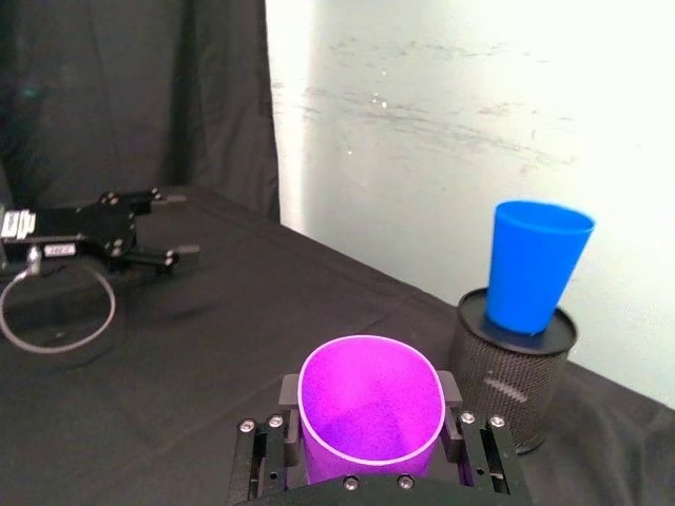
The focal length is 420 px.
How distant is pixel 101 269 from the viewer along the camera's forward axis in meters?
0.532

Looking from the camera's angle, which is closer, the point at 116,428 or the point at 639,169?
the point at 116,428

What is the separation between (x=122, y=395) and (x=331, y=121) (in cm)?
75.2

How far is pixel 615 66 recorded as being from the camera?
55.7 cm

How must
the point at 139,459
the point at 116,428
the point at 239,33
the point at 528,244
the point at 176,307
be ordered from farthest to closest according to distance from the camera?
the point at 239,33
the point at 176,307
the point at 116,428
the point at 139,459
the point at 528,244

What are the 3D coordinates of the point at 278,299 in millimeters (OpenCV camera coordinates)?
(-68, 55, 492)

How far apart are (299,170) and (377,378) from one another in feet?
3.103

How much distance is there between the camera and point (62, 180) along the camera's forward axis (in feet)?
2.495

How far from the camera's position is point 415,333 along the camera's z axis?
1.457 feet

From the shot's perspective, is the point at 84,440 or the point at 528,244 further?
the point at 84,440

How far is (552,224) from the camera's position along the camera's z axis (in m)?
0.303

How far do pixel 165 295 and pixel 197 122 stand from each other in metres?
0.523

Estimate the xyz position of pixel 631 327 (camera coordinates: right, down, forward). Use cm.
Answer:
(45.4, 11.4, 63.4)

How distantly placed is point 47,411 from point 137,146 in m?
0.604

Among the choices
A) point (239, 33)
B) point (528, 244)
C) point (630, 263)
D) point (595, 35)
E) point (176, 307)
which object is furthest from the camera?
point (239, 33)

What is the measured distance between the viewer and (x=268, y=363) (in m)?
0.390

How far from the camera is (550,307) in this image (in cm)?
28.3

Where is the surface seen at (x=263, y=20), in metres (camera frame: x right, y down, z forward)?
(-0.153, -0.486, 0.858)

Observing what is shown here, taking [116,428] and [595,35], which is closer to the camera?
[116,428]

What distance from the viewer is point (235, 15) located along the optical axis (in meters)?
0.837

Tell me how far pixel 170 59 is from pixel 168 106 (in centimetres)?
8.7

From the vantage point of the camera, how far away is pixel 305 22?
0.913 m

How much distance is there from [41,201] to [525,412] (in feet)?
2.769
